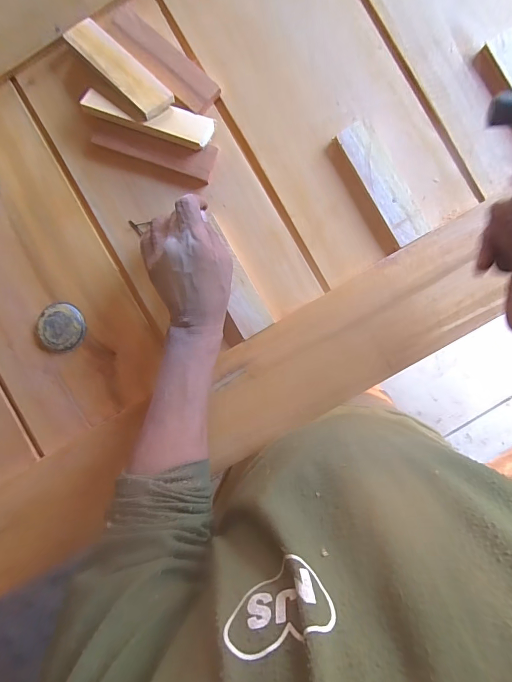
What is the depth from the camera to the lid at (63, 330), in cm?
47.8
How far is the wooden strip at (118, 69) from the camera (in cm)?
43.8
